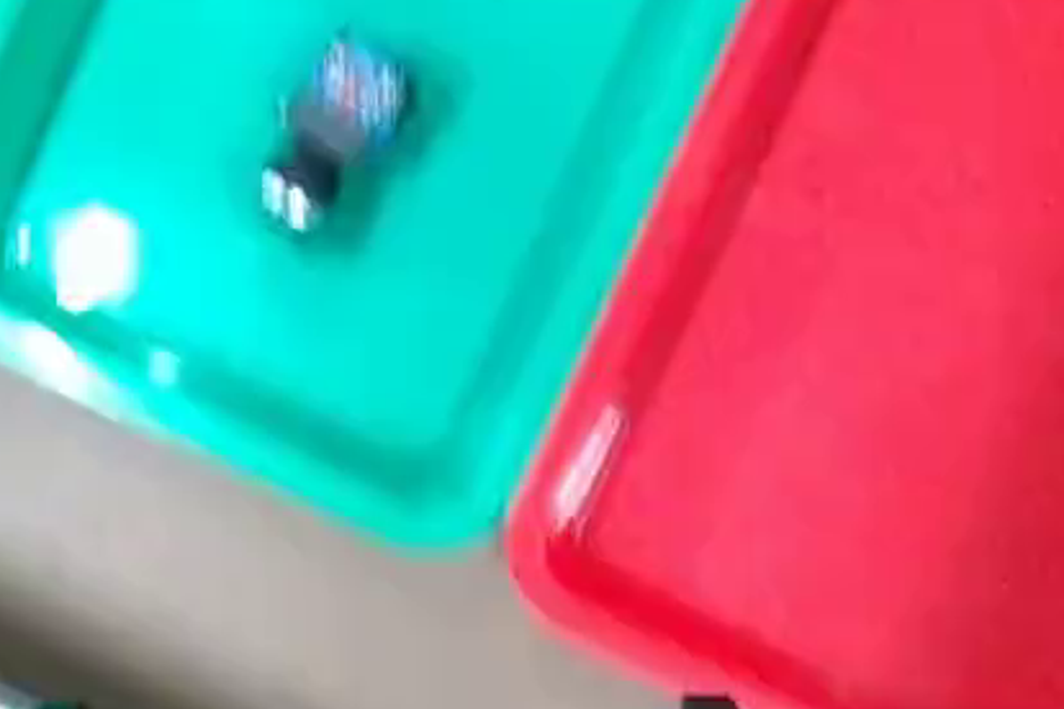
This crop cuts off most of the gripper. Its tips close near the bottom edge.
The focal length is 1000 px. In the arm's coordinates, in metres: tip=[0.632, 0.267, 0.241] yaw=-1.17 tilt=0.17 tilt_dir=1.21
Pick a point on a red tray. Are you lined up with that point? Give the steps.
Red tray: at (900, 468)
Going straight down, the gripper lands at: (500, 509)
Gap right in the image: about 0.145 m
Gap up in the image: about 0.012 m
Image right, in the arm's axes = (cos(yaw), sin(yaw)) = (cos(-1.17), sin(-1.17)) = (0.390, -0.921)
Image up, in the arm's axes = (-sin(yaw), cos(yaw)) = (0.921, 0.390)
Move = gap right * image right + gap up * image up = 0.145 * (0.390, -0.921) + 0.012 * (0.921, 0.390) = (0.068, -0.129) m
New position = tip + move = (0.632, 0.267) + (0.068, -0.129) = (0.700, 0.138) m
Distance to move = sqrt(0.068^2 + (-0.129)^2) = 0.146 m
Lined up (within 0.02 m)? 0.146 >= 0.02, so no
